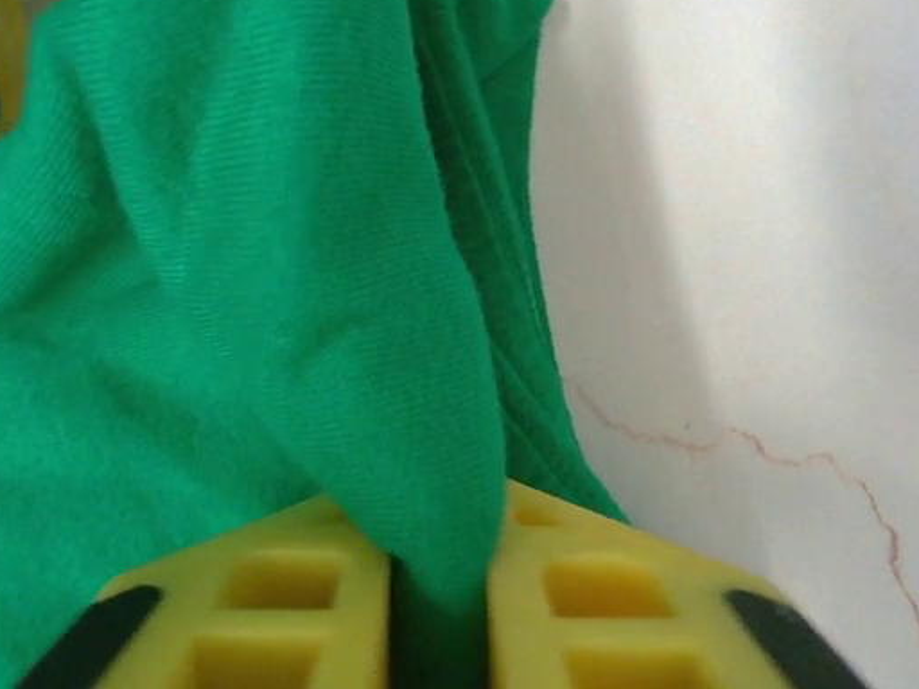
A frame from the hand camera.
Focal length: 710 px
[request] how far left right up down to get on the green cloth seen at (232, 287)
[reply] 0.022 m to the left / 0.037 m up.
